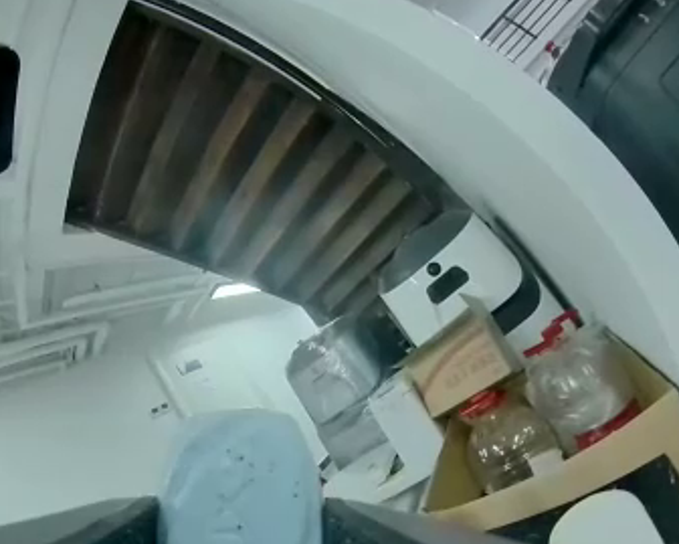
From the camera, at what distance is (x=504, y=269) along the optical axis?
1142 millimetres

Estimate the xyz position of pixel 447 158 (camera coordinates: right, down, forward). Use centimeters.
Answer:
(46.9, -48.7, 136.5)

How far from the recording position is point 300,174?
1.915 meters

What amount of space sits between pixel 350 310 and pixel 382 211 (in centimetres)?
85.6

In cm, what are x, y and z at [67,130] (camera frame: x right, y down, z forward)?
(-113.0, -73.2, 102.0)

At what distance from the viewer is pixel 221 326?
345.2cm

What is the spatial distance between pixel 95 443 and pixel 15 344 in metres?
0.996

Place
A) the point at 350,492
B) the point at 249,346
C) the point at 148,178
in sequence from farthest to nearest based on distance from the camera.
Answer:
the point at 249,346 > the point at 148,178 > the point at 350,492

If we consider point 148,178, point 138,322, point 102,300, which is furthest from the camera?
point 138,322

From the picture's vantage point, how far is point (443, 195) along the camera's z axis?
227.9 centimetres

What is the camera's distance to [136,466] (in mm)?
1656

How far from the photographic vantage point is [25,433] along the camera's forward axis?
1.208 meters

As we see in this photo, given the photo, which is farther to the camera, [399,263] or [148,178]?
[148,178]

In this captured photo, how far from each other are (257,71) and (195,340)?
2.643 meters

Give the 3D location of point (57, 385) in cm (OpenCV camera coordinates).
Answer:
(-223.4, 80.9, 164.1)

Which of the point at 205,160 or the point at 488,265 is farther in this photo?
the point at 205,160

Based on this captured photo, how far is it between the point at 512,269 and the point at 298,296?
1677 millimetres

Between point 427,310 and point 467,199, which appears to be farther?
point 467,199

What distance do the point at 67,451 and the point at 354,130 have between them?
2.933 metres

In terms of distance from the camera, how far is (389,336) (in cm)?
178.2

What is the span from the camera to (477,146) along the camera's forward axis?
2.528 feet

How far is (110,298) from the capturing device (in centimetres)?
184.3

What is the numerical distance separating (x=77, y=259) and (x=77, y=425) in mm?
1335
